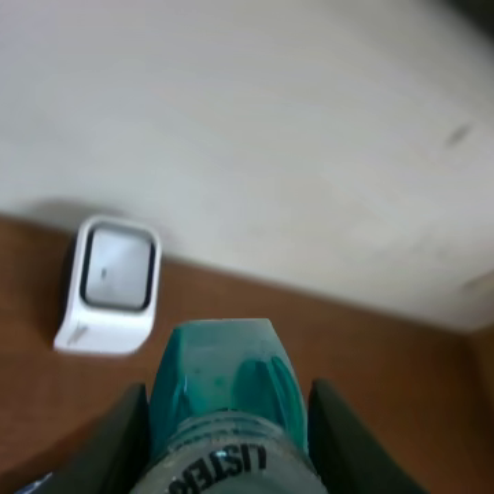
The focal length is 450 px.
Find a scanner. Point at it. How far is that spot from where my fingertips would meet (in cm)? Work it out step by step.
Where the fingertips would meet: pixel (229, 405), depth ≈ 9.5 cm
Scanner: pixel (110, 281), depth ≈ 43.5 cm
Forward = object depth − fingertip depth = 43.5 − 9.5 = 34.0 cm
Right of the fingertips ≈ -11.9 cm
Down from the fingertips ≈ -0.1 cm
Total distance = √(forward² + right² + down²) = √(34.0² + (-11.9)² + (-0.1)²) = 36.0 cm
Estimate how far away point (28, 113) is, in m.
0.37
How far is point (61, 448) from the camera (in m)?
0.41
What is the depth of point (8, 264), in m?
0.46
